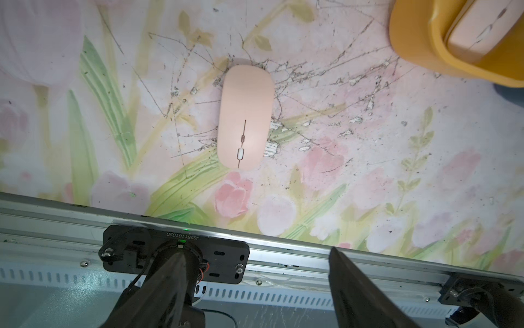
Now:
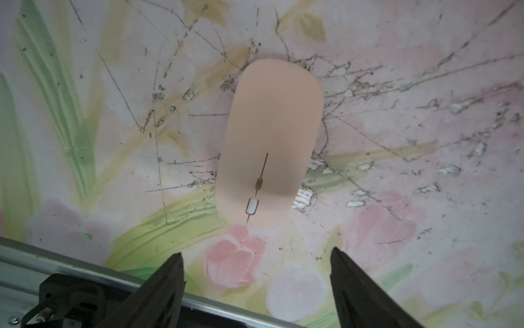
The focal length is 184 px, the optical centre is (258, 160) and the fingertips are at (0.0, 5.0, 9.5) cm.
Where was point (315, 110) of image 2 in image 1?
[269, 92]
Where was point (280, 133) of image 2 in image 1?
[251, 107]
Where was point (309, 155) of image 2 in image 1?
[270, 118]
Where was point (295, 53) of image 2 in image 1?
[255, 59]
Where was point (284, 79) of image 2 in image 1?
[250, 76]
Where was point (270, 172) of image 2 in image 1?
[248, 131]
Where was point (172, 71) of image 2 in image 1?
[182, 77]
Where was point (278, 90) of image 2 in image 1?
[247, 82]
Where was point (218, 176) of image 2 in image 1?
[217, 141]
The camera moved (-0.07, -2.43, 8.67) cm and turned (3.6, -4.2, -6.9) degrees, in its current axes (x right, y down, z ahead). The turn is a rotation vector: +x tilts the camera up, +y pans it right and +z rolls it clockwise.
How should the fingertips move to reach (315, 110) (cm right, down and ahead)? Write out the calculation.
In image 1: (269, 92)
Lens distortion: small
Corrected for the turn = (269, 92) rotated by (-3.6, 4.2, 6.9) degrees = (290, 107)
Shift in x = 290 - 315 = -25 px
Pixels from centre = 290 - 258 = 32 px
Depth = (focal length × move right - pixels from centre × move ahead) / shift = (184 × (-0.07) - 32 × 8.67) / (-25) = (-12.88 - 277.44) / (-25) = -290.32 / (-25) = 11.6 cm
Right of the camera ≈ 3.6 cm
Down from the camera ≈ -2.9 cm
From the fingertips = (right, down, depth) - fingertips = (3.6, -2.9, 11.6) - (0.0, 5.0, 9.5) = (3.6, -7.9, 2.1) cm
Between the fingers? no
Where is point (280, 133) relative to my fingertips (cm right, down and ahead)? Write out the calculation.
In image 1: (251, 107)
Lens distortion: small, but non-square pixels can throw off triangulation
Depth by eye ≈ 10.9 cm
Right of the camera = (x - centre x) × depth / focal length = (280 - 258) × 10.9 / 184 = 1.3 cm
Down from the camera = (y - centre y) × depth / focal length = (133 - 160) × 10.9 / 184 = -1.6 cm
From the fingertips = (right, down, depth) - fingertips = (1.3, -1.6, 10.9) - (0.0, 5.0, 9.5) = (1.3, -6.6, 1.4) cm
Between the fingers? no
